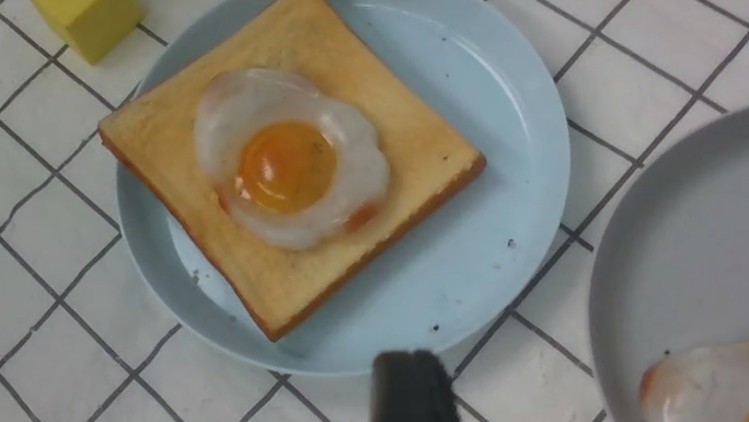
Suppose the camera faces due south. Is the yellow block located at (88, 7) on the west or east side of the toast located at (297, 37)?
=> East
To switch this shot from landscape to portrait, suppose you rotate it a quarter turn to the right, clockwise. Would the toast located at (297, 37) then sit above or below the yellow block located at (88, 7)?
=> Below
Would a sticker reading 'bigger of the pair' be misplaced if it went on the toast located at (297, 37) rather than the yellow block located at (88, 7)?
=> No
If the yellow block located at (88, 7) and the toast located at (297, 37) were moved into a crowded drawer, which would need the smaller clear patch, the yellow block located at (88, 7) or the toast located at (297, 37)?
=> The yellow block
